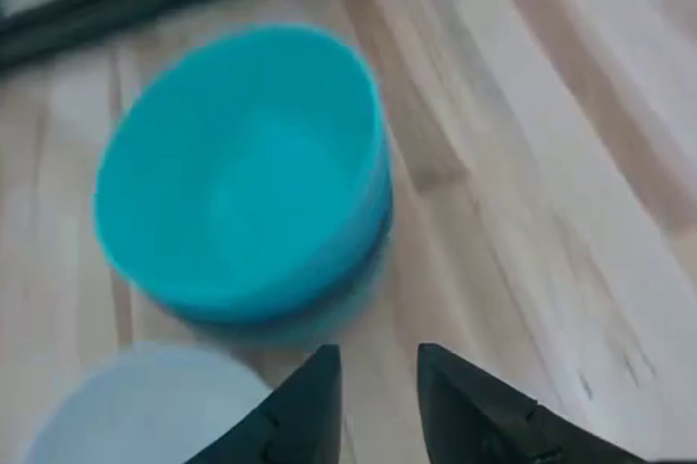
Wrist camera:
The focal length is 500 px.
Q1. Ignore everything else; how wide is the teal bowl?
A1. ~143 millimeters

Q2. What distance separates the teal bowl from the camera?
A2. ~294 millimeters

